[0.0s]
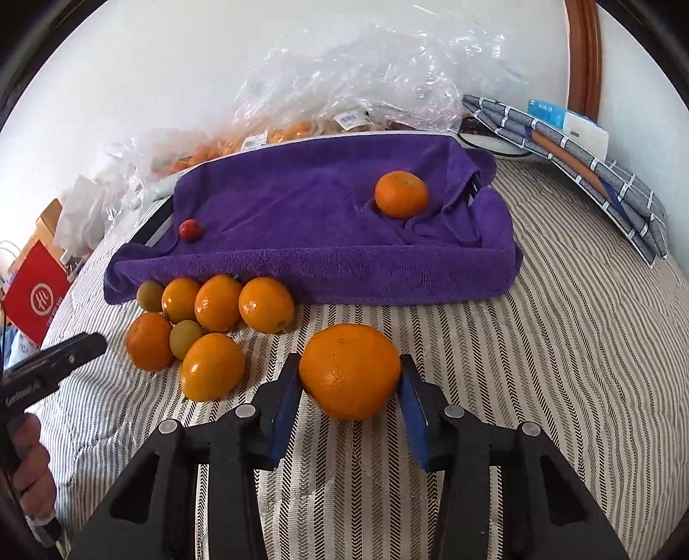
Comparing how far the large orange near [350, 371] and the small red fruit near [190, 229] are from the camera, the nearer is the large orange.
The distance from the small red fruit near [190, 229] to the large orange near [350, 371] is 21.6 centimeters.
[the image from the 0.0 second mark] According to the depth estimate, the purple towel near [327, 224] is 20.6 centimeters from the camera.
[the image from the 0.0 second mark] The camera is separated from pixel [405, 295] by 14.4 centimeters.
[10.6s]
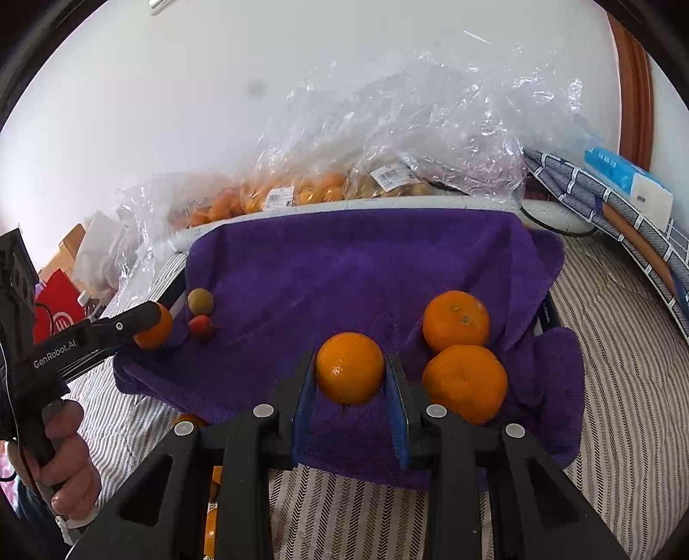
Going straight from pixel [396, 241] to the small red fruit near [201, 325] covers 18.8 centimeters.
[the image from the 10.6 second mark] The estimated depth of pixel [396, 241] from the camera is 23.8 centimeters.
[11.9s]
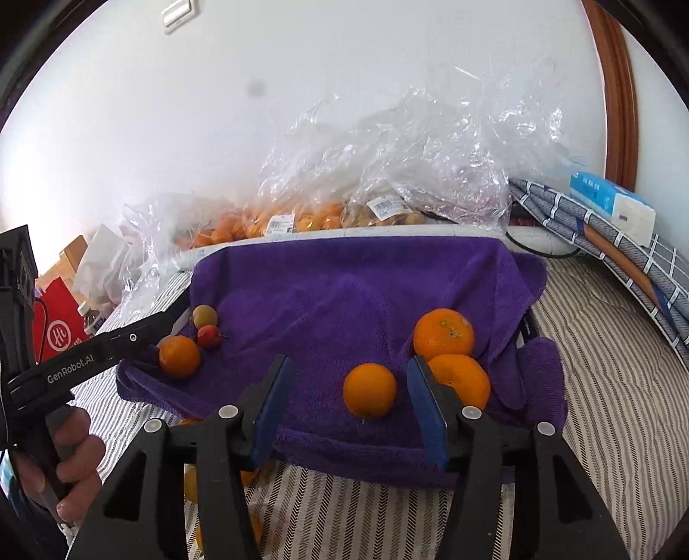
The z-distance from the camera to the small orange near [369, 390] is 14.0 centimeters.
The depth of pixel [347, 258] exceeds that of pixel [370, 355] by 8.8 centimeters.
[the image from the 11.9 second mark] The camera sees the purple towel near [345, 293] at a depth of 25.1 centimeters.
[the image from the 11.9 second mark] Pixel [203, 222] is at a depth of 39.2 centimeters.
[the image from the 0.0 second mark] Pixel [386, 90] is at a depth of 29.5 centimeters.
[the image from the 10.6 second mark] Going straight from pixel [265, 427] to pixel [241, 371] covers 11.9 centimeters.
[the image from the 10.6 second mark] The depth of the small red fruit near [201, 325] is 20.0 centimeters.
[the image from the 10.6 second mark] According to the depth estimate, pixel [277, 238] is 27.6 centimeters from the camera.
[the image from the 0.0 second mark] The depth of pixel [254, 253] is 14.6 centimeters.
